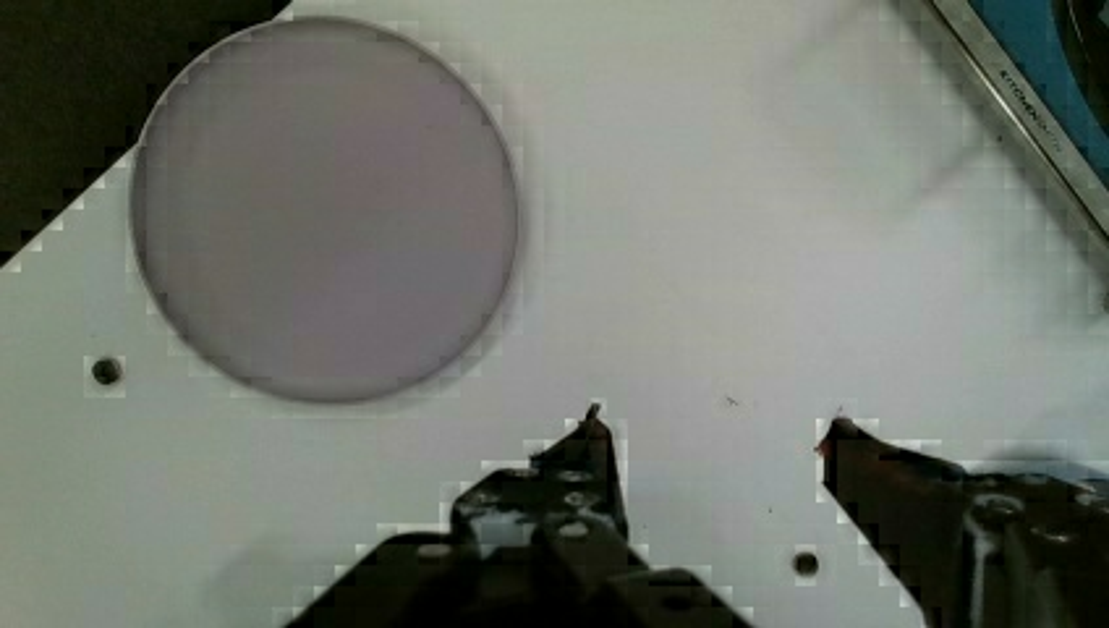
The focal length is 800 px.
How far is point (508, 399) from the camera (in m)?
0.528
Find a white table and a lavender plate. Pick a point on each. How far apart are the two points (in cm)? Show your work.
White table: at (681, 262), depth ≈ 53.0 cm
Lavender plate: at (320, 208), depth ≈ 48.3 cm
Offset across the image ≈ 22.5 cm
Depth offset = 53.0 - 48.3 = 4.7 cm
Straight-line distance = sqrt(offset across the image^2 + depth offset^2) = sqrt(22.5^2 + 4.7^2) = 23.0 cm
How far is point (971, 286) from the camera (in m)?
0.529
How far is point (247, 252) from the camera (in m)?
0.481
